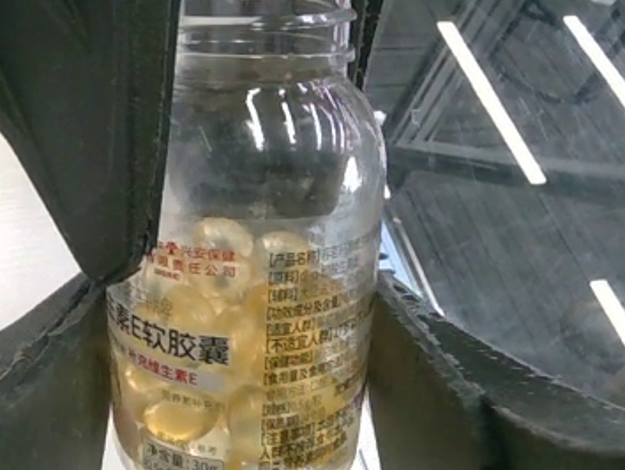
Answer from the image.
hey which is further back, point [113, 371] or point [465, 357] point [113, 371]
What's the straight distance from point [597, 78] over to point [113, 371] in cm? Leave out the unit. 54.8
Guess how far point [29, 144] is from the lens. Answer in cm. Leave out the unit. 10.4
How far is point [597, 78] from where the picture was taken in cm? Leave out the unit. 58.0
